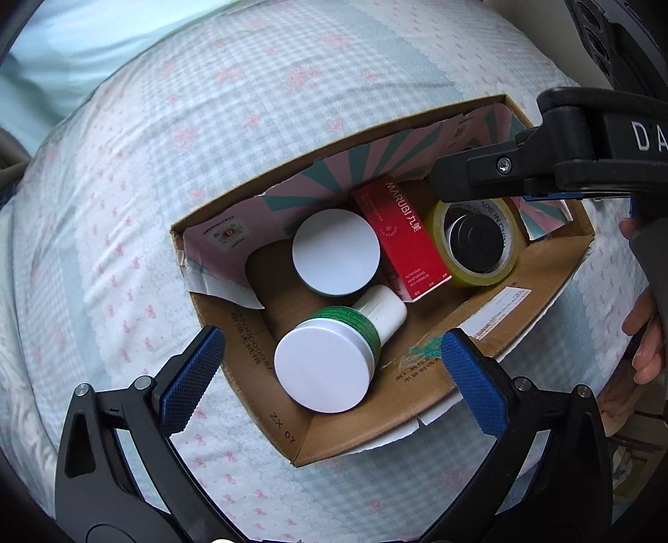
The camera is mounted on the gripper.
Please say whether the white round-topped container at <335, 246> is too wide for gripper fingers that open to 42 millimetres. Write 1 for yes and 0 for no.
1
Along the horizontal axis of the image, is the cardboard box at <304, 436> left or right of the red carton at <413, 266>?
Left.
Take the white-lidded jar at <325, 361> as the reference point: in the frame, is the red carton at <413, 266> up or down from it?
Up.
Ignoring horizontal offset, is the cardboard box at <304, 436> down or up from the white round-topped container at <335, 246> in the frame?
Down.
